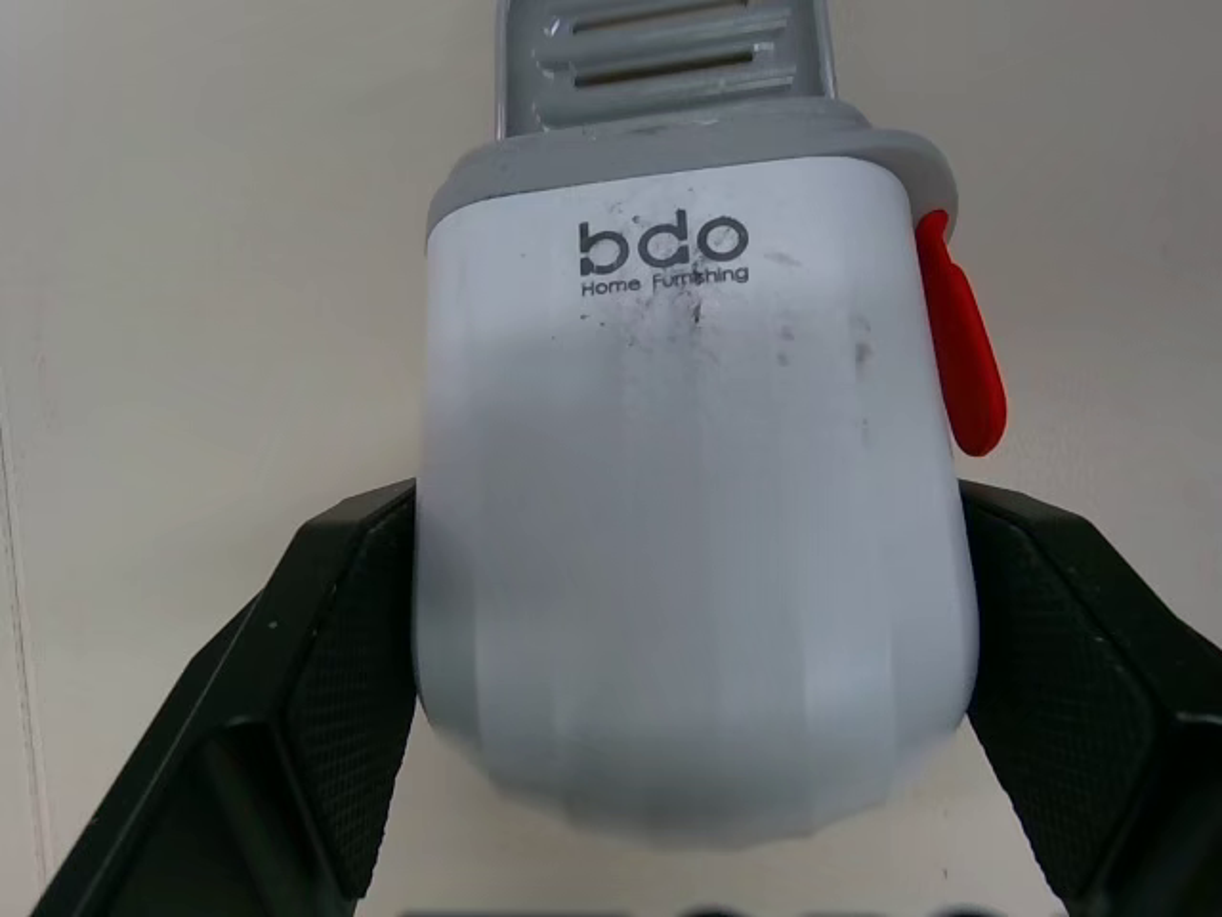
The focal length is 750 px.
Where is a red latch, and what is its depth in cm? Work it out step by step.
Position in the image: (959, 365)
Edges: (926, 214), (989, 452)
Apparent size = sqrt((989 - 926)^2 + (452 - 214)^2) = 246 px
Physical size: about 3.2 cm
Depth = focal length * physical size / apparent size = 750 * 3.2 / 246 = 9.8 cm
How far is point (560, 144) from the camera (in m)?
0.092
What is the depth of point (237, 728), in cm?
5.8
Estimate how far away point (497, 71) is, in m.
0.110
